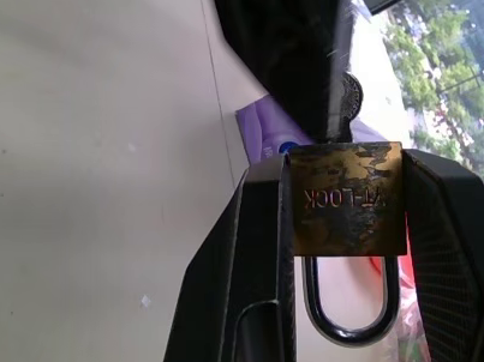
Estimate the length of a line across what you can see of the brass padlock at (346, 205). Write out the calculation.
True span: about 2.3 cm
Opposite edges: (345, 142), (347, 255)
Span in the image = sqrt((347 - 345)^2 + (255 - 142)^2) = 113 px
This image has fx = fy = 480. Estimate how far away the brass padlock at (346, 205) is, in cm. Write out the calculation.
Distance = focal length * true span / span in the image = 480 * 2.3 / 113 = 9.8 cm
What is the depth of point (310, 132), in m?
0.111
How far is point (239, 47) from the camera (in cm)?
10.4
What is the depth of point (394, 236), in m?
0.098
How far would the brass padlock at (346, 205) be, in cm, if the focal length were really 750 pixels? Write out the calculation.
Distance = focal length * true span / span in the image = 750 * 2.3 / 113 = 15.3 cm
